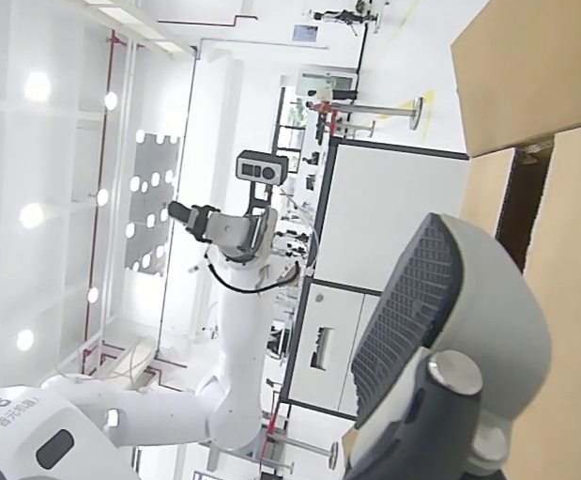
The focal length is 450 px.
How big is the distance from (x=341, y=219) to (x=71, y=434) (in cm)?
82.4

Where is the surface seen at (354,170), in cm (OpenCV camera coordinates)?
(15.0, -14.8, 116.8)

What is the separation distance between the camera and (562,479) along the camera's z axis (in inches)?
10.97

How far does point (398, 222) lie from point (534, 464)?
901 millimetres

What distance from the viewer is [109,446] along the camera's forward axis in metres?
0.53

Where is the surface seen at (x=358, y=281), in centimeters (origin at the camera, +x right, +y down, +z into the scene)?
(15.7, 11.8, 121.4)

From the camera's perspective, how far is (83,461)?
48.1 centimetres

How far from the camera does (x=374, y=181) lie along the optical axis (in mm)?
1173

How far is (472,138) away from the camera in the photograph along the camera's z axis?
0.51 meters

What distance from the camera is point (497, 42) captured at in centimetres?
41.3

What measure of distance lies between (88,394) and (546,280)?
60.8 cm

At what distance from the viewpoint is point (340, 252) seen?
3.951ft

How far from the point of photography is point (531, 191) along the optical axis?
41.6 centimetres

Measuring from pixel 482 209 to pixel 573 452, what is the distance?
9.23 inches

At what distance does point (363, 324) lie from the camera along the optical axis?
4.009 ft

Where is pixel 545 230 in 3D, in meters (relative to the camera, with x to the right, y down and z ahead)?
(0.166, -0.004, 0.350)
